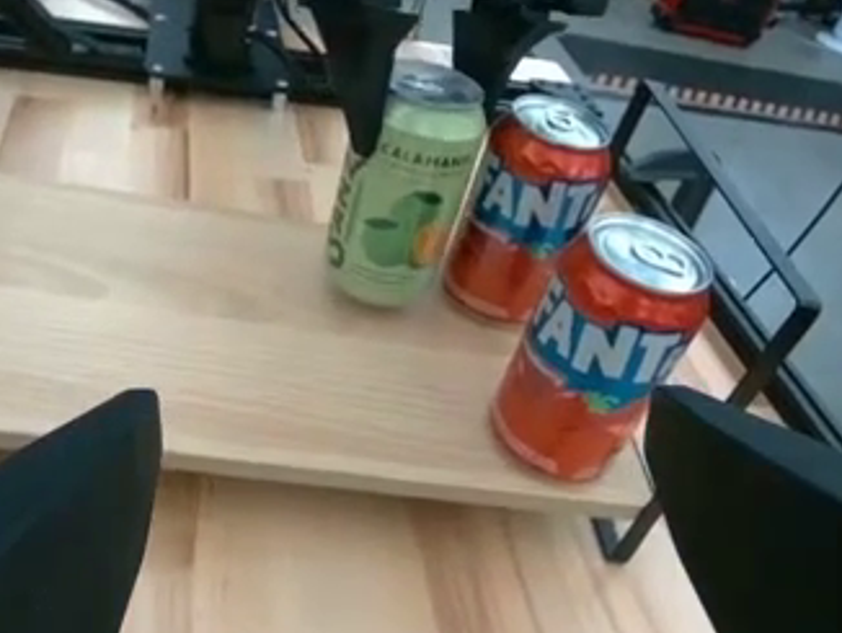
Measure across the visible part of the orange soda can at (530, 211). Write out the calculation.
Actual size ≈ 12.7 cm
Endpoints: (494, 319), (568, 102)
Apparent size = sqrt((568 - 494)^2 + (319 - 102)^2) = 229 px
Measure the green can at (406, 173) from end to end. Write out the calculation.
Actual size ≈ 13.3 cm
Endpoints: (362, 301), (443, 67)
Apparent size = sqrt((443 - 362)^2 + (301 - 67)^2) = 248 px
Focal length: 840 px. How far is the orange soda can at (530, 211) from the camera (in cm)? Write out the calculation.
Distance from the camera = focal length * actual size / apparent size = 840 * 12.7 / 229 = 46.6 cm
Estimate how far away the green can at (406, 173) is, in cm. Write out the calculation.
Distance from the camera = focal length * actual size / apparent size = 840 * 13.3 / 248 = 45.0 cm
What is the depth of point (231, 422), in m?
0.39
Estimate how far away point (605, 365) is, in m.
0.35
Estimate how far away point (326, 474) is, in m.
0.39
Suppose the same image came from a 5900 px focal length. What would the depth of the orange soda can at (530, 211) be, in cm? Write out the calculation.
Distance from the camera = focal length * actual size / apparent size = 5900 * 12.7 / 229 = 327.2 cm
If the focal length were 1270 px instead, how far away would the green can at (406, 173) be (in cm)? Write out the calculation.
Distance from the camera = focal length * actual size / apparent size = 1270 * 13.3 / 248 = 68.1 cm
